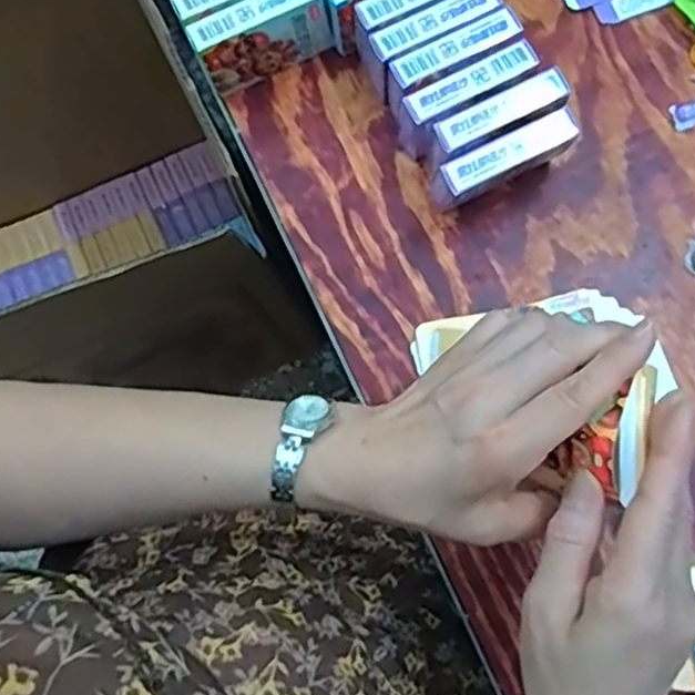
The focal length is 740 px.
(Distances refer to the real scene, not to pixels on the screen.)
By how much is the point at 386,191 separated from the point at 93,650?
353mm

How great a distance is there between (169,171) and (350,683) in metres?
0.850

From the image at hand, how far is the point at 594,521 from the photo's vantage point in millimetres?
309

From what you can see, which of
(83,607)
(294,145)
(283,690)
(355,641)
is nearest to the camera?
(83,607)

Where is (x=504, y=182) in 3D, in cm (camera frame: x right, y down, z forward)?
(11.3, -11.8, 51.3)

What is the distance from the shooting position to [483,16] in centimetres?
46.7

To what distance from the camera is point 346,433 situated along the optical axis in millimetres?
348

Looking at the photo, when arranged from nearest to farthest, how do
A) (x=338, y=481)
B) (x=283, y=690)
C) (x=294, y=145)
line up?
(x=338, y=481) < (x=283, y=690) < (x=294, y=145)

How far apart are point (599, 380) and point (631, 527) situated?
0.197 ft

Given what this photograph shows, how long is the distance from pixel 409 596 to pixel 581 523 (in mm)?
222

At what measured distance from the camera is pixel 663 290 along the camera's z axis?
19.26 inches

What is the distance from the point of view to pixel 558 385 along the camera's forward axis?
31.8 cm

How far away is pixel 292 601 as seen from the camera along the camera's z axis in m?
0.434

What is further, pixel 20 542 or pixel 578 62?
pixel 578 62

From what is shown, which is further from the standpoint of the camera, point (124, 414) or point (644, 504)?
point (124, 414)

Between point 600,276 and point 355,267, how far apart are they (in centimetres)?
16.9

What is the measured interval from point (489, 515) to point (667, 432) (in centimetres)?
9.0

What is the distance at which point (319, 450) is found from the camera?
34.4 centimetres

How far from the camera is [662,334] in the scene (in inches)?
19.09

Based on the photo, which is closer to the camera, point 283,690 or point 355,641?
point 283,690

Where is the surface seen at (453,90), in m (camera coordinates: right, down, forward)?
(0.068, -0.166, 0.459)

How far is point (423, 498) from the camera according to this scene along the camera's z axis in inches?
12.95

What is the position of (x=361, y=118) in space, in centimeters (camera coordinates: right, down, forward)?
(1.1, -16.9, 53.1)
